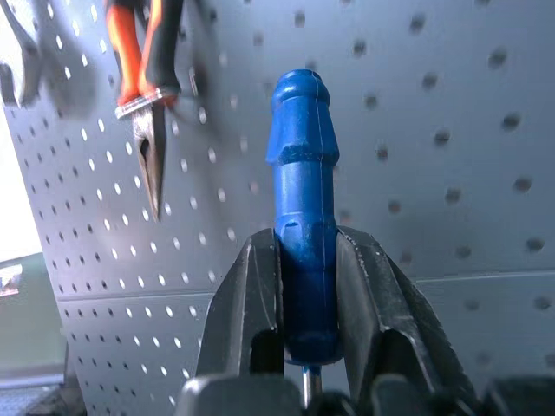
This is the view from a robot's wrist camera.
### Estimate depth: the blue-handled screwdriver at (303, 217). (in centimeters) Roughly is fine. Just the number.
9

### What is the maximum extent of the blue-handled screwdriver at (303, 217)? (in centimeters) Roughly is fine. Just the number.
8

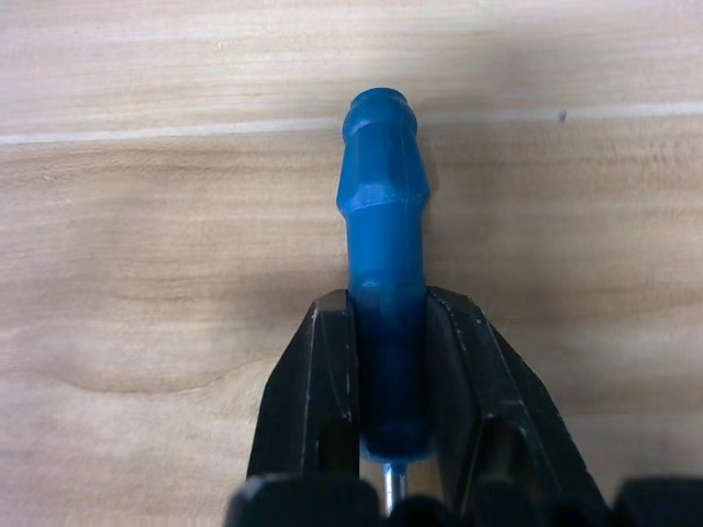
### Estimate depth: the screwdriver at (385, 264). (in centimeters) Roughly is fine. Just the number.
9

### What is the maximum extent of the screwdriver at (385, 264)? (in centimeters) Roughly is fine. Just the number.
9

